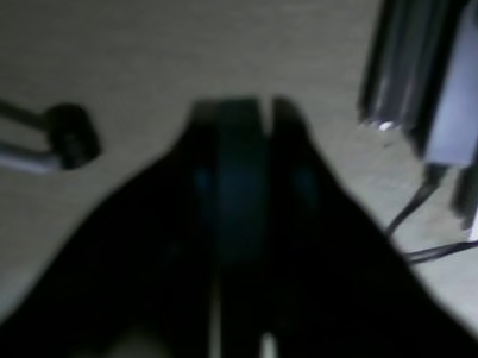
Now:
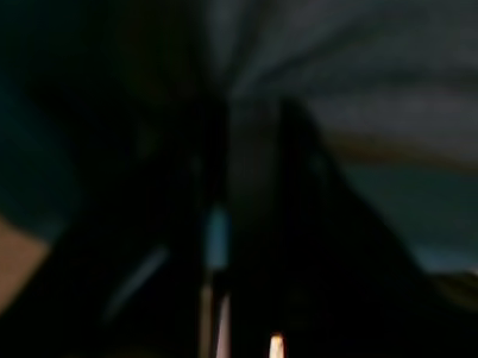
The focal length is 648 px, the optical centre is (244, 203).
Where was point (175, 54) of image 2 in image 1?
out of view
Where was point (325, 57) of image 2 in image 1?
out of view
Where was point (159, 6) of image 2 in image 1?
out of view
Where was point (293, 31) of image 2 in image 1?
out of view
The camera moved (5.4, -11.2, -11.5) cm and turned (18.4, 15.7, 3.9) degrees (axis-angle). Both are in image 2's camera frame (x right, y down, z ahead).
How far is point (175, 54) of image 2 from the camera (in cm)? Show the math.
Match in image 1: out of view, so can't triangulate
Depth: about 12.9 cm
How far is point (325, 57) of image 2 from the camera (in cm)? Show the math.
Match in image 1: out of view, so can't triangulate
Depth: about 13.5 cm
